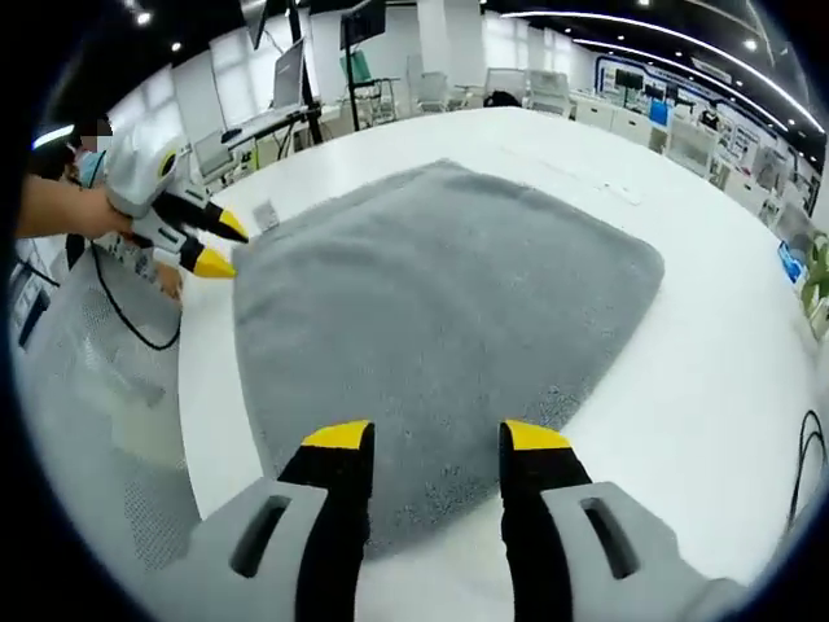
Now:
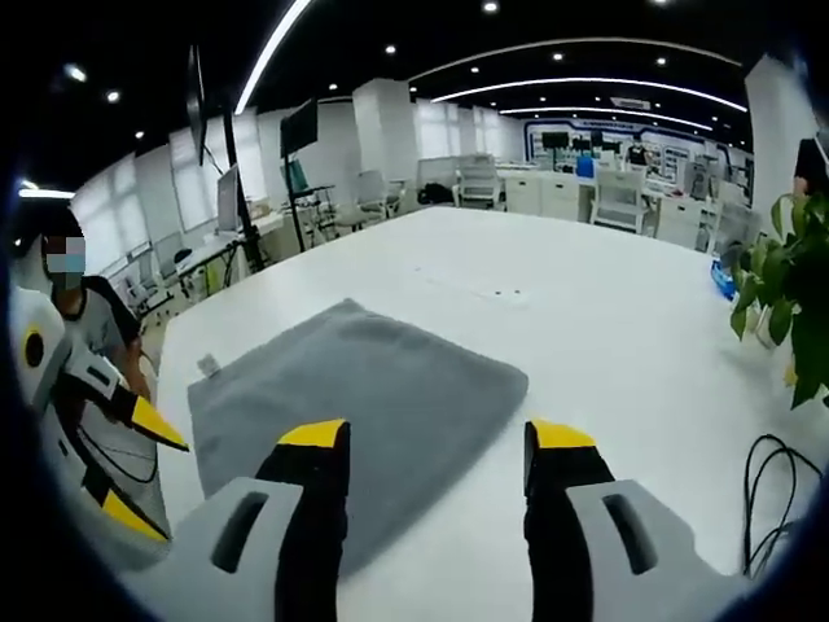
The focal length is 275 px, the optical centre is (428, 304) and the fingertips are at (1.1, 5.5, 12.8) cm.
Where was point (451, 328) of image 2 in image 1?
[573, 200]
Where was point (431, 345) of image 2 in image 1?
[559, 208]
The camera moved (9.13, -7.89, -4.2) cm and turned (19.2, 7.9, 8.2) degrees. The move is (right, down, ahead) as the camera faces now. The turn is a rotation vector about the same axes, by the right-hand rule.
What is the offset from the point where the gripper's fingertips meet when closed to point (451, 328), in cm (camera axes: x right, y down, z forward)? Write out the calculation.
Match in image 1: (573, 200)
Lens distortion: too large to triangulate
Estimated depth: about 38.8 cm
Right of the camera = (x - centre x) * depth / focal length = (451 - 428) * 38.8 / 275 = 3.2 cm
Down from the camera = (y - centre y) * depth / focal length = (328 - 304) * 38.8 / 275 = 3.4 cm
From the fingertips = (right, down, depth) - fingertips = (3.2, 3.4, 38.8) - (1.1, 5.5, 12.8) = (2.1, -2.1, 26.0) cm
Would closing now pinch that exact spot? no
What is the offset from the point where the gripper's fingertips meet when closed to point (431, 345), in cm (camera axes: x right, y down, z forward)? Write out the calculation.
Match in image 1: (559, 208)
Lens distortion: too large to triangulate
Estimated depth: about 36.0 cm
Right of the camera = (x - centre x) * depth / focal length = (431 - 428) * 36.0 / 275 = 0.4 cm
Down from the camera = (y - centre y) * depth / focal length = (345 - 304) * 36.0 / 275 = 5.4 cm
From the fingertips = (right, down, depth) - fingertips = (0.4, 5.4, 36.0) - (1.1, 5.5, 12.8) = (-0.7, -0.1, 23.2) cm
Would closing now pinch that exact spot? no
